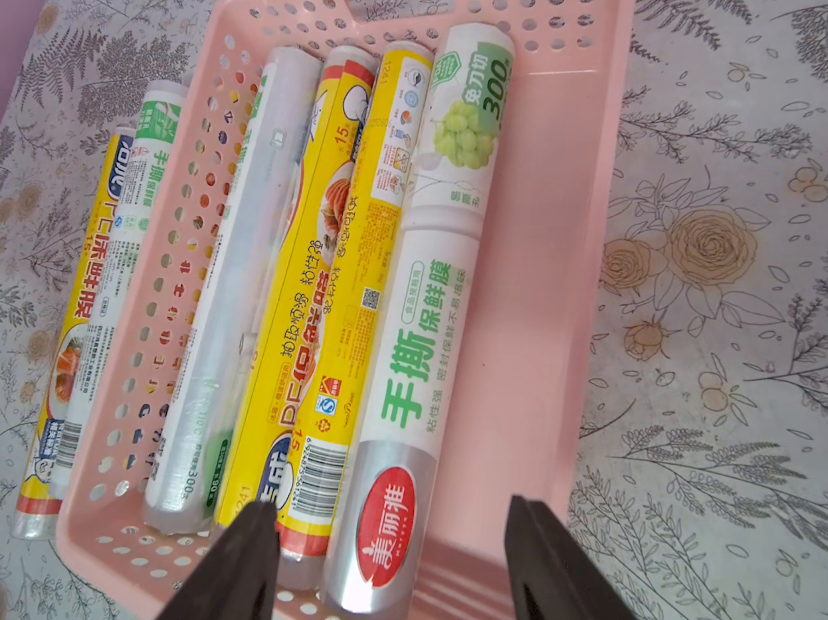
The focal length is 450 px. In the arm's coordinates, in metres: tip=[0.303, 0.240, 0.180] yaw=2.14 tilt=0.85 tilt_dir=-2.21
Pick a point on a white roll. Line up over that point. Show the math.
White roll: at (421, 334)
Going straight down, the gripper lands at: (504, 473)
Error right in the picture: about -0.030 m
Error up in the picture: about 0.064 m
Picture right, in the arm's axes = (cos(yaw), sin(yaw)) = (cos(2.14), sin(2.14)) = (-0.539, 0.842)
Picture up, in the arm's axes = (-sin(yaw), cos(yaw)) = (-0.842, -0.539)
Move = error right * picture right + error up * picture up = -0.030 * (-0.539, 0.842) + 0.064 * (-0.842, -0.539) = (-0.038, -0.060) m
Goal = tip + move = (0.303, 0.240) + (-0.038, -0.060) = (0.265, 0.180) m
Distance to move = sqrt((-0.038)^2 + (-0.060)^2) = 0.071 m
Lined up already (within 0.02 m)? 0.071 >= 0.02, so no
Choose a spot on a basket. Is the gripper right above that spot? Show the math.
Basket: at (538, 273)
Going straight down, the gripper lands at: (504, 473)
Error right in the picture: about 0.027 m
Error up in the picture: about 0.103 m
Picture right, in the arm's axes = (cos(yaw), sin(yaw)) = (cos(2.14), sin(2.14)) = (-0.539, 0.842)
Picture up, in the arm's axes = (-sin(yaw), cos(yaw)) = (-0.842, -0.539)
Move = error right * picture right + error up * picture up = 0.027 * (-0.539, 0.842) + 0.103 * (-0.842, -0.539) = (-0.101, -0.033) m
Goal = tip + move = (0.303, 0.240) + (-0.101, -0.033) = (0.202, 0.207) m
Distance to move = sqrt((-0.101)^2 + (-0.033)^2) = 0.106 m
Lined up (within 0.02 m)? 0.106 >= 0.02, so no
